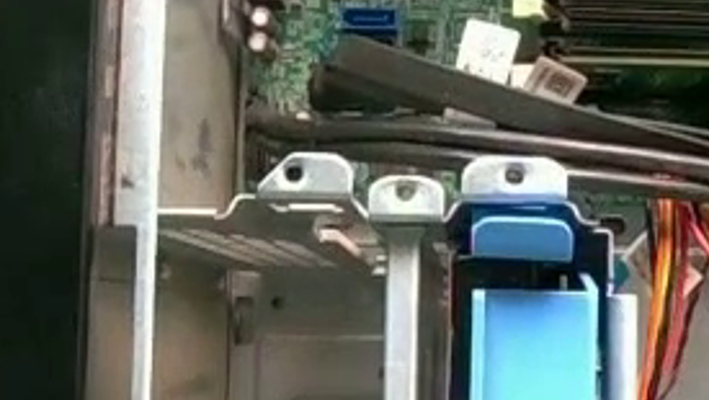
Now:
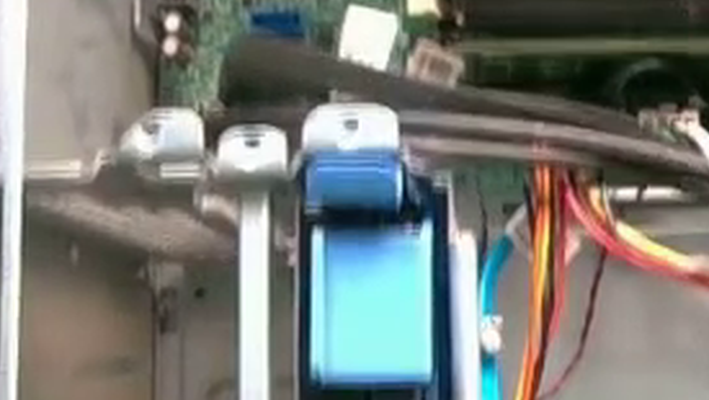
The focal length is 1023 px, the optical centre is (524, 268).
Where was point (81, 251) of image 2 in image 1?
[172, 269]
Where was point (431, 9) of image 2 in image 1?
[537, 12]
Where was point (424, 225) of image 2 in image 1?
[584, 279]
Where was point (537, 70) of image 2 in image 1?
[647, 82]
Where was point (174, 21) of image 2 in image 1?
[261, 16]
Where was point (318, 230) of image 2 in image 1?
[478, 285]
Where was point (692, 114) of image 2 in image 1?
out of view
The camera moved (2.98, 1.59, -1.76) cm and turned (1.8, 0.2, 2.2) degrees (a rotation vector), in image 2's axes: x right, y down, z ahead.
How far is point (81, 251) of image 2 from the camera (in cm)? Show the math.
In image 1: (172, 269)
Lens distortion: small
With the camera's turn undone = (172, 269) rotated by (-1.8, -0.2, -2.2) degrees = (169, 315)
Parallax in x = 169 - 81 = 88 px
Pixels from centre = 169 - 524 = -355 px
Depth = (focal length * move right - pixels from centre * move ahead) / parallax = (1023 * 2.98 - (-355) * (-1.76)) / 88 = (3048.54 - 624.8) / 88 = 2423.74 / 88 = 27.5 cm
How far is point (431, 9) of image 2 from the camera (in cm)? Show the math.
In image 1: (537, 12)
Lens distortion: small
With the camera's turn undone = (537, 12) rotated by (-1.8, -0.2, -2.2) degrees = (524, 46)
Parallax in x = 524 - 431 = 93 px
Pixels from centre = 524 - 524 = 0 px
Depth = (focal length * move right - pixels from centre * move ahead) / parallax = (1023 * 2.98 - 0 * (-1.76)) / 93 = (3048.54 - 0) / 93 = 3048.54 / 93 = 32.8 cm
